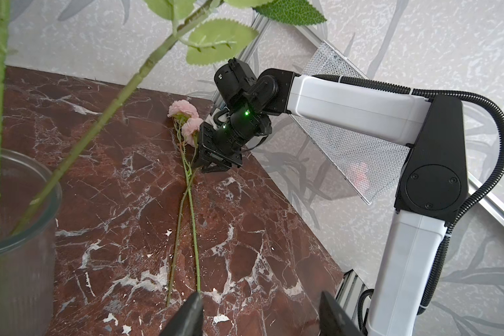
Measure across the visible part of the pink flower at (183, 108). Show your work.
True size ≈ 6.8 cm
Edges: (169, 108), (196, 109)
Size in pixels = √((196 − 169)² + (109 − 108)²) = 27 px
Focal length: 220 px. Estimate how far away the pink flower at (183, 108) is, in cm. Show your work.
Depth = focal length × true size ÷ size in pixels = 220 × 6.8 ÷ 27 = 55.4 cm
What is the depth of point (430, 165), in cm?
25.2
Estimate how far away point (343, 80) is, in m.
0.331
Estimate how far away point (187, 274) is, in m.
0.364
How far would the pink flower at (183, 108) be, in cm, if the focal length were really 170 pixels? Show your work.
Depth = focal length × true size ÷ size in pixels = 170 × 6.8 ÷ 27 = 42.8 cm
